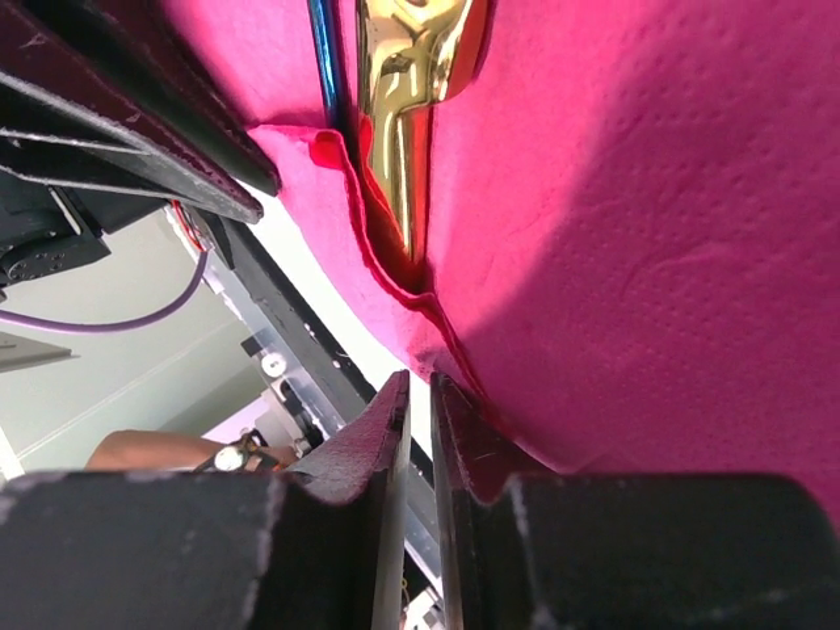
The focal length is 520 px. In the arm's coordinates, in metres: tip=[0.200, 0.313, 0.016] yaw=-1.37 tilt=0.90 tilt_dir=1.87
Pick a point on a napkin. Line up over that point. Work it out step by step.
Napkin: at (630, 236)
Spot straight below the gripper: (423, 375)
Error right in the picture ≈ 0.039 m
Error up in the picture ≈ 0.089 m
Picture right, in the arm's axes = (cos(yaw), sin(yaw)) = (cos(-1.37), sin(-1.37)) = (0.199, -0.980)
Picture up, in the arm's axes = (-sin(yaw), cos(yaw)) = (0.980, 0.199)
Move = error right × picture right + error up × picture up = 0.039 × (0.199, -0.980) + 0.089 × (0.980, 0.199) = (0.095, -0.021) m
Target = tip + move = (0.200, 0.313) + (0.095, -0.021) = (0.295, 0.292) m
Distance to move = √(0.095² + (-0.021)²) = 0.097 m
Lined up already (within 0.02 m)? 0.097 ≥ 0.02, so no
